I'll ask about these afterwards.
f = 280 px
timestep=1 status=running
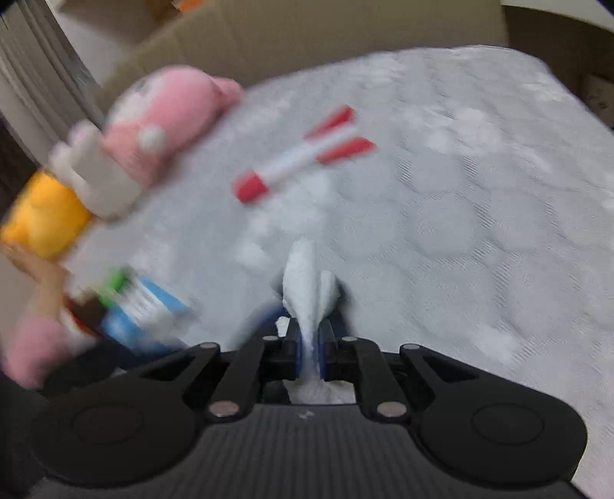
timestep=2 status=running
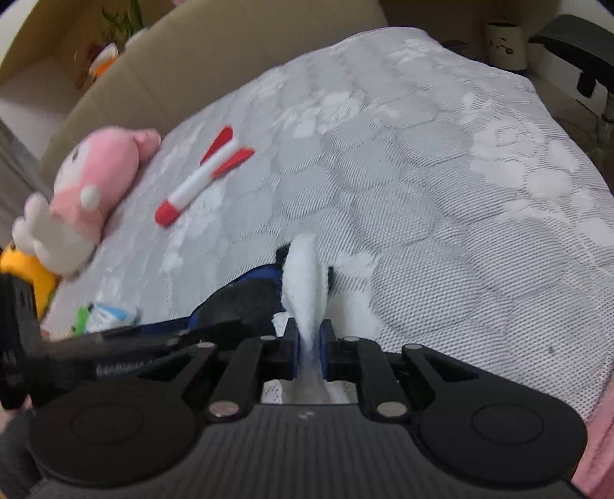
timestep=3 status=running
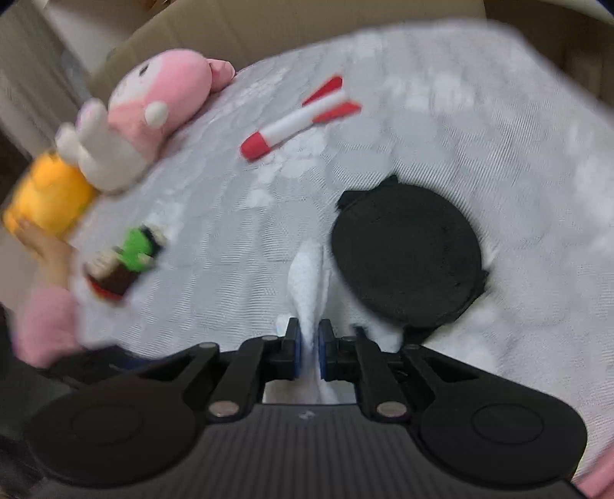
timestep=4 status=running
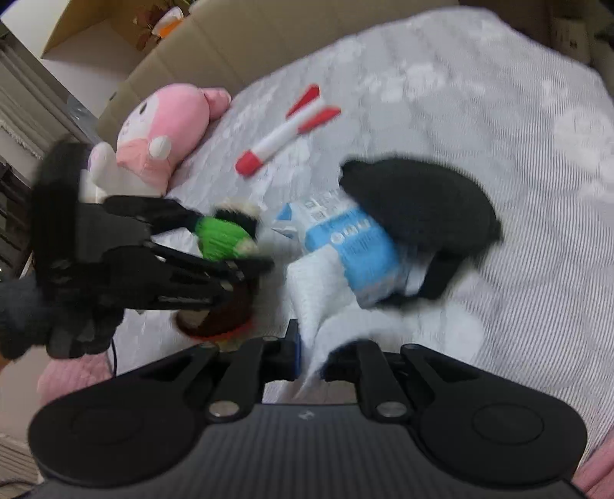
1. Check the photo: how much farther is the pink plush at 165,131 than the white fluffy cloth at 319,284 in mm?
415 millimetres.
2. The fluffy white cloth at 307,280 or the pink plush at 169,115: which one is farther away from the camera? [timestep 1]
The more distant is the pink plush.
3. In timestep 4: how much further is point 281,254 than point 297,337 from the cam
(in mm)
It's 178 millimetres farther away.
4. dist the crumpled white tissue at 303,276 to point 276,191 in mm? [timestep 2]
It comes to 187 millimetres.
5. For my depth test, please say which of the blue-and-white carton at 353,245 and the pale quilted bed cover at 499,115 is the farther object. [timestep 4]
The pale quilted bed cover is the farther one.
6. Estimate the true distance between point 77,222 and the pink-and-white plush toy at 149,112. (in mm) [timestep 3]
I'd say 406 millimetres.
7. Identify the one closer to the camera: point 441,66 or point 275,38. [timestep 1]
That's point 441,66.
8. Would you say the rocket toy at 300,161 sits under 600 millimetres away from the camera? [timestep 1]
yes
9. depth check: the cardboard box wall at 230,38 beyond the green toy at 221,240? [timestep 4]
yes
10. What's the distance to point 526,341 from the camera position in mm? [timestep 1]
The depth is 147 millimetres.
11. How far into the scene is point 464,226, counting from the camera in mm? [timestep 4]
Roughly 169 millimetres from the viewpoint.
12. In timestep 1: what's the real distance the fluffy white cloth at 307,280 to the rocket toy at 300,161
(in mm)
That's roughly 207 millimetres.
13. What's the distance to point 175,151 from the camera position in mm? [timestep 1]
I'd say 563 millimetres.
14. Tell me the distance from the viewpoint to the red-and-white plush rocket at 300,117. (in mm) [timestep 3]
About 355 millimetres from the camera.
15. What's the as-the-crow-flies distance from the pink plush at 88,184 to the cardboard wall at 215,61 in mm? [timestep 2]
Close to 482 millimetres.
